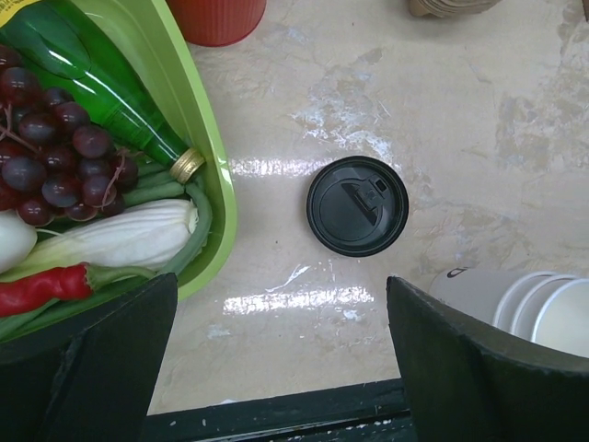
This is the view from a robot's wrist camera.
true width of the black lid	95 mm
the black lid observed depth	339 mm
